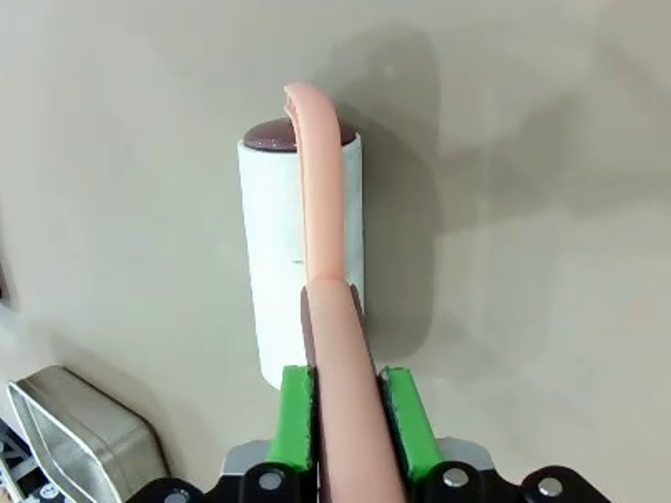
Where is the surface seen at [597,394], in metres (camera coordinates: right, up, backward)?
(0.097, -0.054, -0.206)

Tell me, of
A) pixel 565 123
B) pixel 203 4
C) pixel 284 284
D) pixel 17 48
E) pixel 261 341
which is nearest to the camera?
pixel 565 123

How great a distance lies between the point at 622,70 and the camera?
6.38 inches

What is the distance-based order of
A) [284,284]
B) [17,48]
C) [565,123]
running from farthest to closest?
[17,48] > [284,284] > [565,123]

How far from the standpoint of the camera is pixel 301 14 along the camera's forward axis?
0.737 ft

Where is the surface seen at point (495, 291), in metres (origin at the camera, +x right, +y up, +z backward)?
(0.060, -0.015, -0.218)

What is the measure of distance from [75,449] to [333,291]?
0.498 metres

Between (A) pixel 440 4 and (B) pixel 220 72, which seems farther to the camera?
(B) pixel 220 72

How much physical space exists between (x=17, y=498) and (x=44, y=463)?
1730 mm

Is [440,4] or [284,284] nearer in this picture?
[440,4]

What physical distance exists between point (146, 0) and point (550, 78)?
204 mm

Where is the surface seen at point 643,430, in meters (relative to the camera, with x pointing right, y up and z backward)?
(0.115, -0.068, -0.199)

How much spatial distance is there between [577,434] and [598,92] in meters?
0.132

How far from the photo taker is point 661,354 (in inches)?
7.30

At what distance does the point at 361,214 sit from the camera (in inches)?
8.80

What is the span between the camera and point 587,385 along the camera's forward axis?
208 millimetres

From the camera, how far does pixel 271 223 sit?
20.2cm

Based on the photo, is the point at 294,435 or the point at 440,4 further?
the point at 440,4

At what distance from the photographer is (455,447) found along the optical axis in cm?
12.2

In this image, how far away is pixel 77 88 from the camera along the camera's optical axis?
342 mm

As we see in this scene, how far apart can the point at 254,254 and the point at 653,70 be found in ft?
0.481

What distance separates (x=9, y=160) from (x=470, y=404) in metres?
0.407

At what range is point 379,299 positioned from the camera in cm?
25.4
